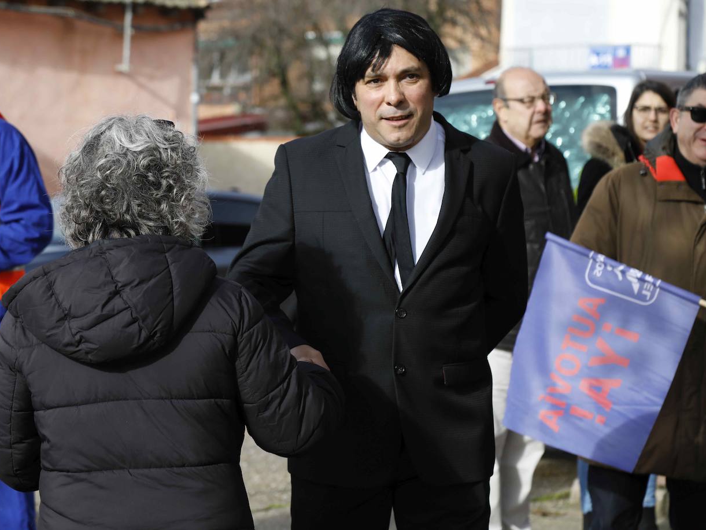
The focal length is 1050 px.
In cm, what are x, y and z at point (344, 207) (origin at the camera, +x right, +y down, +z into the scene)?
(-2, -16, 300)

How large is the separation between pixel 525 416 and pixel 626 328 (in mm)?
543

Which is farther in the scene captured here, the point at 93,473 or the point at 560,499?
the point at 560,499

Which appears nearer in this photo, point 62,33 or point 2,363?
point 2,363

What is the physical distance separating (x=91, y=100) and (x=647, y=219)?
18161 mm

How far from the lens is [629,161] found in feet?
17.7

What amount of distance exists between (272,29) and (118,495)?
32.3 meters

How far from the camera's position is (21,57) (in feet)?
63.5

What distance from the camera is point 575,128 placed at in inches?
258

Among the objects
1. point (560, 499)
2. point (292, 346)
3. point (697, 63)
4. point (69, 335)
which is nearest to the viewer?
point (69, 335)

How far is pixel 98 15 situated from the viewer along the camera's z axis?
65.7 ft

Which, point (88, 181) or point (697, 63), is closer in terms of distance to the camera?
point (88, 181)

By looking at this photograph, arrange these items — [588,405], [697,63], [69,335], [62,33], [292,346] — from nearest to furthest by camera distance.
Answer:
[69,335] < [292,346] < [588,405] < [62,33] < [697,63]

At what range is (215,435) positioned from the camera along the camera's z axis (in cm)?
238

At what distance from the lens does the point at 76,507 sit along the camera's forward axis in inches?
91.3

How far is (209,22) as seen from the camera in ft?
130

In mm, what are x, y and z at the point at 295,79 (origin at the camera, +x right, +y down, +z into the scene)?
(-1885, -6104, 34529)

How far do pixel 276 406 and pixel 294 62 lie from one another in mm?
32598

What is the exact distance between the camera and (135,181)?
92.6 inches

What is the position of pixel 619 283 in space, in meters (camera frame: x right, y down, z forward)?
(1.03, 0.07, 4.06)

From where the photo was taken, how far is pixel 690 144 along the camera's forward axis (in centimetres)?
419

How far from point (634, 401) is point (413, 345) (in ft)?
4.79

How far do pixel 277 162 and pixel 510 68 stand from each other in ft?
8.29
